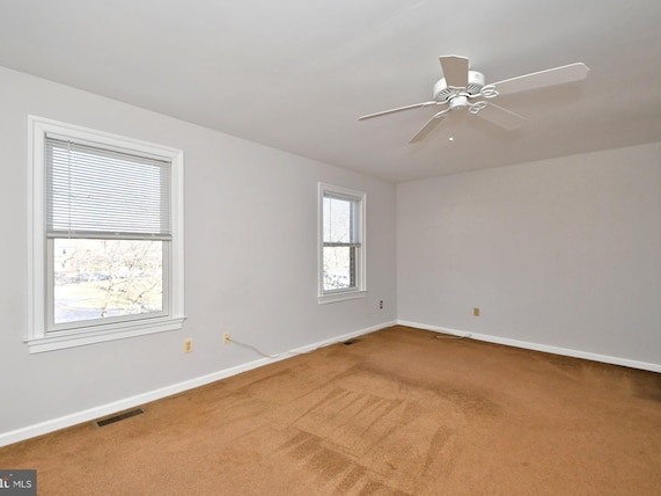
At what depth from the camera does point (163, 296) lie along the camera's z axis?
117 inches

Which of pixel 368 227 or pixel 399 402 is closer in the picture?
pixel 399 402

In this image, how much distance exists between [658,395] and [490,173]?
2952 millimetres

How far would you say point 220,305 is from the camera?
10.8 ft

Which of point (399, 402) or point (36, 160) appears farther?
point (399, 402)

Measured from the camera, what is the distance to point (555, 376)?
11.3 feet

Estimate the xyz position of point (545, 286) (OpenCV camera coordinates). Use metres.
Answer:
(2.68, 0.48, 4.30)

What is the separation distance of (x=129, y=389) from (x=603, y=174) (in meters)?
5.20

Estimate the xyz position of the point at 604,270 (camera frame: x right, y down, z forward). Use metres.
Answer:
(3.11, 0.26, 3.92)

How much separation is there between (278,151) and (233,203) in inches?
34.4

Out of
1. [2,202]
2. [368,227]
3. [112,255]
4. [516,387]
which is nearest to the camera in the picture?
[2,202]

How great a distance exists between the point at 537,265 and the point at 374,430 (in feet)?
10.5

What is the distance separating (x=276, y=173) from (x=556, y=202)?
3399 mm

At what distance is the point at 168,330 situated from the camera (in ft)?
9.55

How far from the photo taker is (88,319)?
254 centimetres

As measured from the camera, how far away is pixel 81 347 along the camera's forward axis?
8.03ft

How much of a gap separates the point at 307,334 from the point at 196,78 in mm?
2965

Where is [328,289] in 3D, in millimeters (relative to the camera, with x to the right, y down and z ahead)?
(-35, 551, 4590)

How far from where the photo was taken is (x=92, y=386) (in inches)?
98.0

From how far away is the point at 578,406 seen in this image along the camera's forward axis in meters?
2.78

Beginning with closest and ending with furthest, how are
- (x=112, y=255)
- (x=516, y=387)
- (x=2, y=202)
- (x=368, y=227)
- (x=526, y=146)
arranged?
1. (x=2, y=202)
2. (x=112, y=255)
3. (x=516, y=387)
4. (x=526, y=146)
5. (x=368, y=227)

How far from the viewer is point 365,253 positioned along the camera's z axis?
5046 mm

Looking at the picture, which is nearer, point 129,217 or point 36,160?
point 36,160
